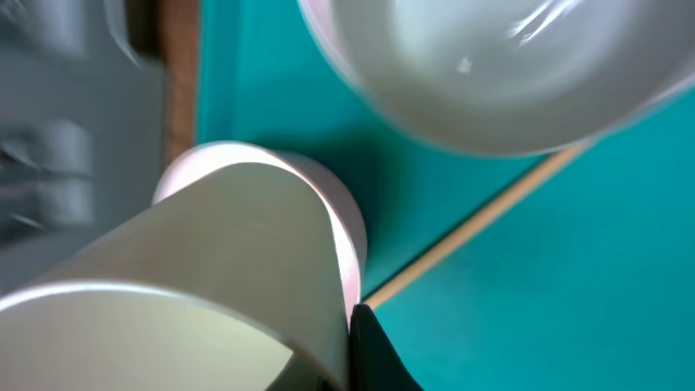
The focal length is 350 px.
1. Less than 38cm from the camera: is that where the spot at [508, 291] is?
yes
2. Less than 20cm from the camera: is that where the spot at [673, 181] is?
yes
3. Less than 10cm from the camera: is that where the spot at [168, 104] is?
no
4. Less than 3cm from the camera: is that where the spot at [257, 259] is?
no
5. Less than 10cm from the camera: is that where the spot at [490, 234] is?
no
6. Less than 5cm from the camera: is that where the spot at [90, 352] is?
no
